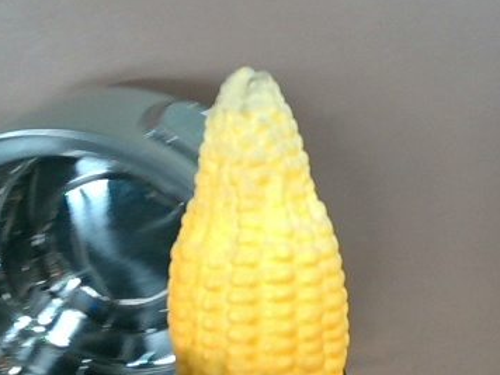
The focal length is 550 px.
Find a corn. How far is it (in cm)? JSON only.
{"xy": [257, 290], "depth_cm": 11.3}
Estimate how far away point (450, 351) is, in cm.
46.4
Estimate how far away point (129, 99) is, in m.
0.34
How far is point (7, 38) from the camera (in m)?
0.39
